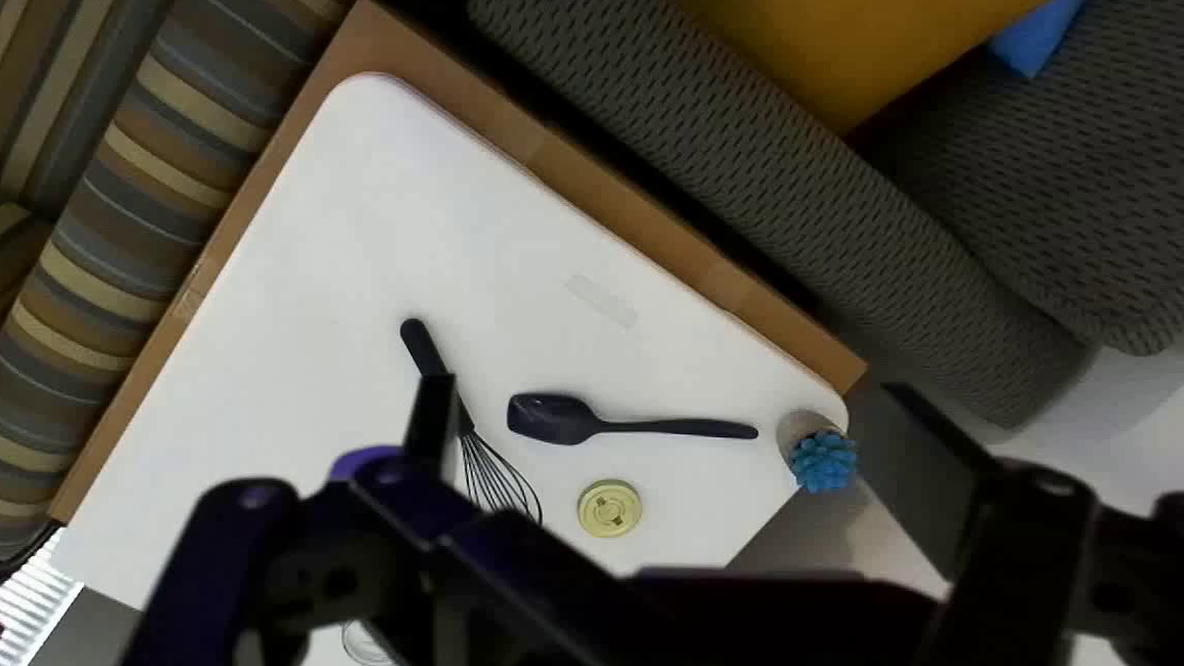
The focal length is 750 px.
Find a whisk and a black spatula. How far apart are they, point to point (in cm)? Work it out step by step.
Whisk: at (422, 346), depth ≈ 69.5 cm
Black spatula: at (557, 418), depth ≈ 72.6 cm
Offset in the image plane ≈ 14.5 cm
Depth offset = 72.6 - 69.5 = 3.1 cm
Total distance = sqrt(offset in the image plane^2 + depth offset^2) = sqrt(14.5^2 + 3.1^2) = 14.8 cm
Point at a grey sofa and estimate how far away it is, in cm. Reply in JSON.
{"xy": [795, 171], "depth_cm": 73.9}
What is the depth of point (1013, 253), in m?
0.770
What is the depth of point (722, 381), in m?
0.748
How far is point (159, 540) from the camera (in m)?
0.764
